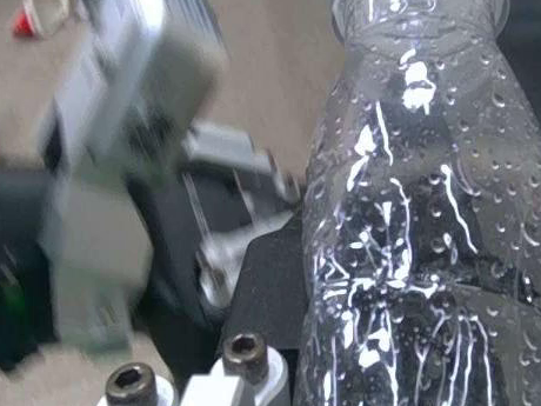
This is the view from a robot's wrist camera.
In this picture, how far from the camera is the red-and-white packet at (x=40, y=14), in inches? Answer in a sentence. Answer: Looking through the camera, the red-and-white packet at (x=40, y=14) is about 56.3 in away.
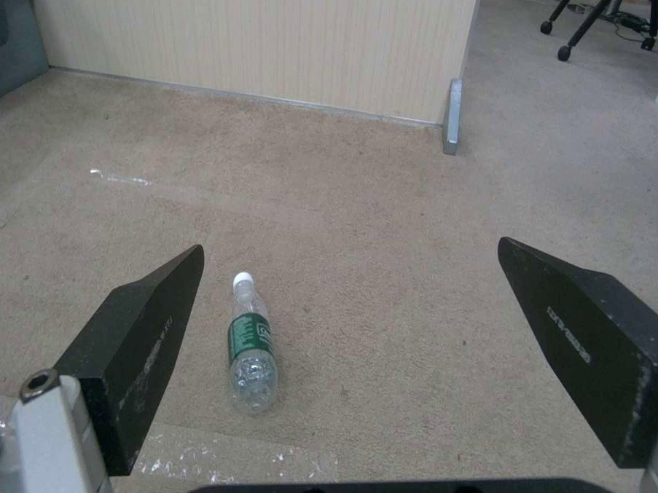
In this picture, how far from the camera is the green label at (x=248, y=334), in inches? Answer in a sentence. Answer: Looking through the camera, the green label at (x=248, y=334) is about 18.1 in away.
